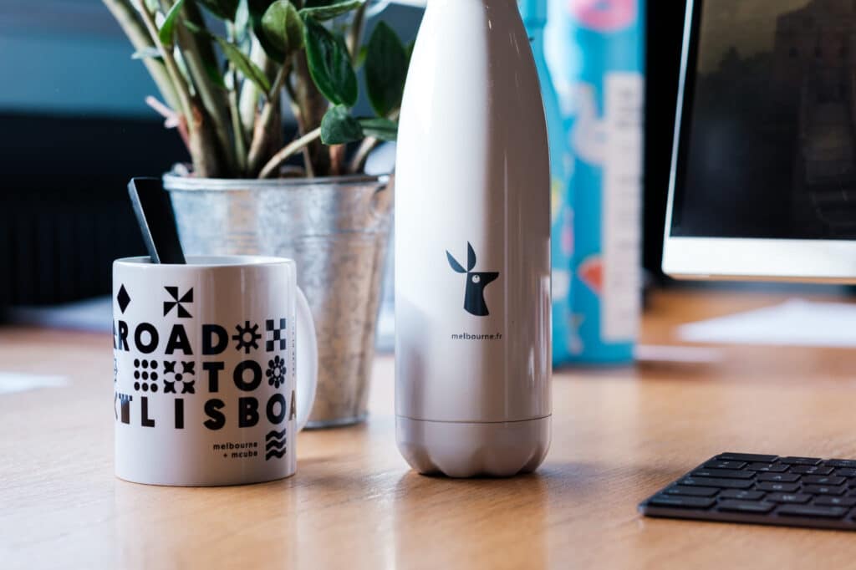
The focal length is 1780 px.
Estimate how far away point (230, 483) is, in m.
0.787
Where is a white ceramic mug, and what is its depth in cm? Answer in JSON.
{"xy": [211, 368], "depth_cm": 77.9}
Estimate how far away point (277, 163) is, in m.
0.919
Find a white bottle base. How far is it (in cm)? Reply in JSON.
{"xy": [474, 447], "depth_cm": 78.9}
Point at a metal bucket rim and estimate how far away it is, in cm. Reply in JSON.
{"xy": [262, 184], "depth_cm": 91.7}
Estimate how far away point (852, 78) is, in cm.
94.0
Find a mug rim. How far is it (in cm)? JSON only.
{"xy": [207, 262], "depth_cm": 85.2}
